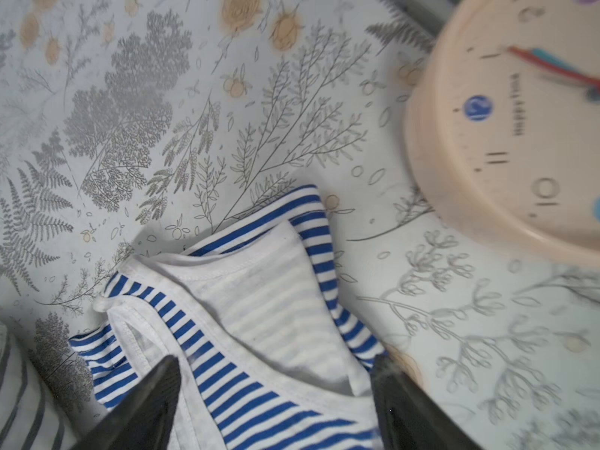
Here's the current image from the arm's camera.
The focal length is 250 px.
> Of the peach-coloured clock near (527, 136) and pixel (91, 105), which one is farther from the camera?
pixel (91, 105)
> Of pixel (54, 186) and pixel (548, 411), which one is farther from the camera?
pixel (54, 186)
> Of pixel (212, 208) and pixel (341, 399), which one is farther from the camera?
pixel (212, 208)
> distance from camera to pixel (178, 308)? Give it in mm.
166
> Give me the depth of pixel (117, 392). Give it in mm.
180
